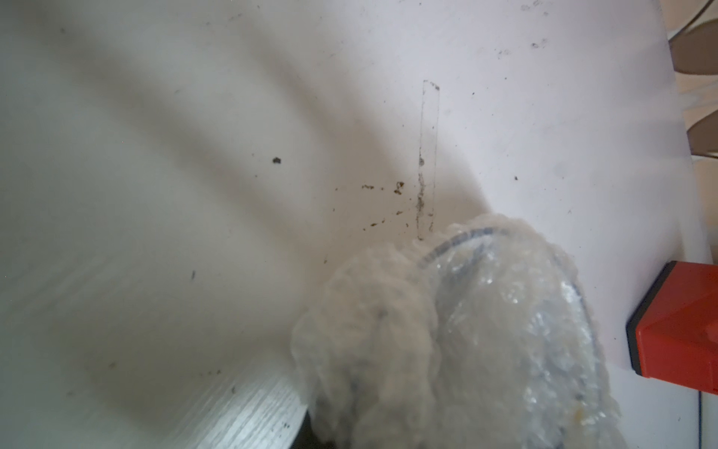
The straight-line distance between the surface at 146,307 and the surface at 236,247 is 1.3 inches.
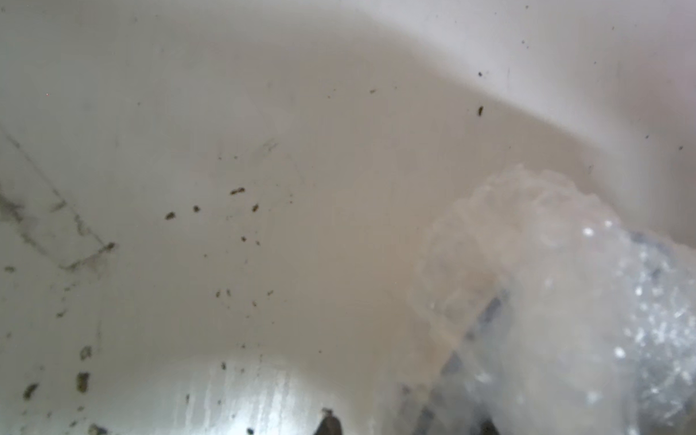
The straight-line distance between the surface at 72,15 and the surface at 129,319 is 2.9 inches.
